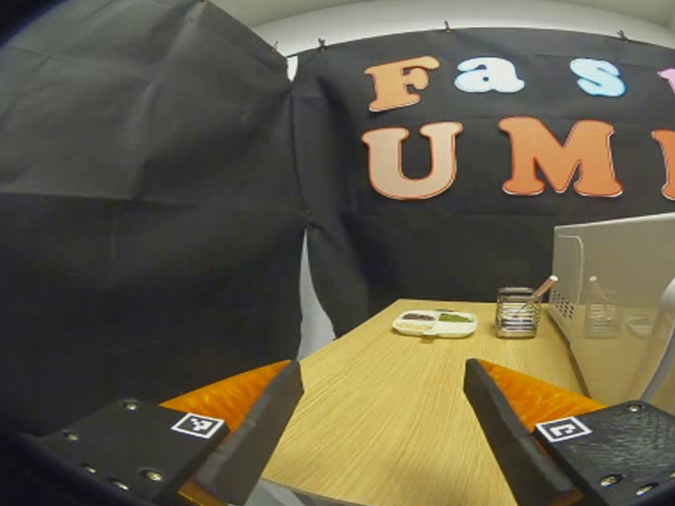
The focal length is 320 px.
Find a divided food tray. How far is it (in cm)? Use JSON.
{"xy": [435, 323], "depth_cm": 61.4}
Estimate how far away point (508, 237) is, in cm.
91.4
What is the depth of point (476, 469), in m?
0.19
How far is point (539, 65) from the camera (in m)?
0.87
